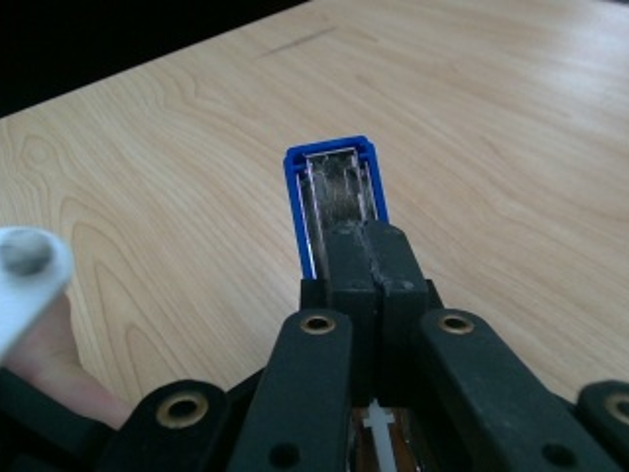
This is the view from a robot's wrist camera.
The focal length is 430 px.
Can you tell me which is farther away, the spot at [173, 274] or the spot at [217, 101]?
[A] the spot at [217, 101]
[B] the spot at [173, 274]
A
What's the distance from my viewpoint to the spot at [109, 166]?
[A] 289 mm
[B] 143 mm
A
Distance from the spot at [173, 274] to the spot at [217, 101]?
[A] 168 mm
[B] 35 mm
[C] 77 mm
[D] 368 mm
A
